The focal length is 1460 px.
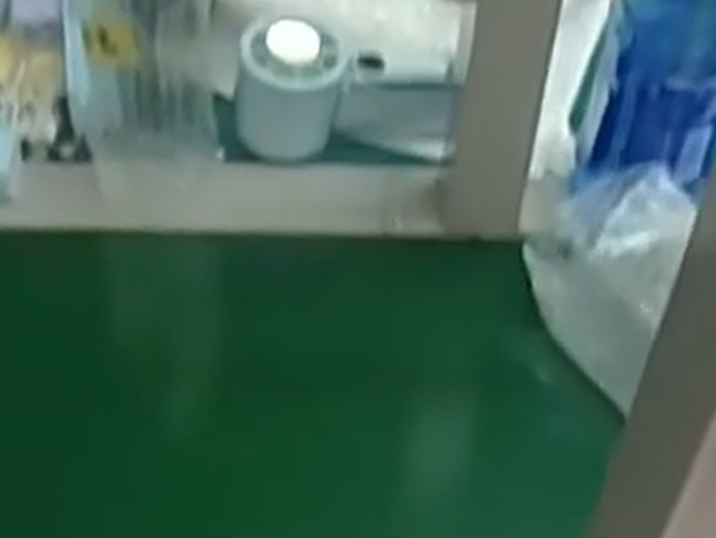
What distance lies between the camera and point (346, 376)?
96.9 cm

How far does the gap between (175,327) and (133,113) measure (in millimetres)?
136

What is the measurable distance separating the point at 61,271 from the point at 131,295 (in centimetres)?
19.7

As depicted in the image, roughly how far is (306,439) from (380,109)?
278 millimetres

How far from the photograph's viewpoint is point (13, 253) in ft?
3.265

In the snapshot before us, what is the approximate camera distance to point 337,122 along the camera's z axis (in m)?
0.799

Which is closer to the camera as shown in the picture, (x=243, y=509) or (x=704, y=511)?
(x=704, y=511)

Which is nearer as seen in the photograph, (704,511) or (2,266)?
(704,511)

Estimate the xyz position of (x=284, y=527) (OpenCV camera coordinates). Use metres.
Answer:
(-0.050, 0.174, 0.988)

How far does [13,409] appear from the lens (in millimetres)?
995

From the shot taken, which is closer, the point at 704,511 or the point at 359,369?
the point at 704,511

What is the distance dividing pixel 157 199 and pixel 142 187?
0.42 inches

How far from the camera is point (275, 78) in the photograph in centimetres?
75.1

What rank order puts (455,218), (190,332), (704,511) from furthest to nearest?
(190,332) > (455,218) > (704,511)

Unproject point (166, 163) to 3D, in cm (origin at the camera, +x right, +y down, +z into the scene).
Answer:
(-10.3, -5.7, 78.4)

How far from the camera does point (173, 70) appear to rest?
768 millimetres

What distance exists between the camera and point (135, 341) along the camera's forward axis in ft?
2.759

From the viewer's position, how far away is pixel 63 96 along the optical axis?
0.789 m

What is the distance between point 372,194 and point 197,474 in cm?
31.0

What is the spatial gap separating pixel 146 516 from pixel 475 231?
36.7 cm

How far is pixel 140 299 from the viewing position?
0.824m

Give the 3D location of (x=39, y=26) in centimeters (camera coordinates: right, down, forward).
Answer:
(-18.4, -14.0, 83.5)

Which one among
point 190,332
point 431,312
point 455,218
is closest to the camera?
point 455,218
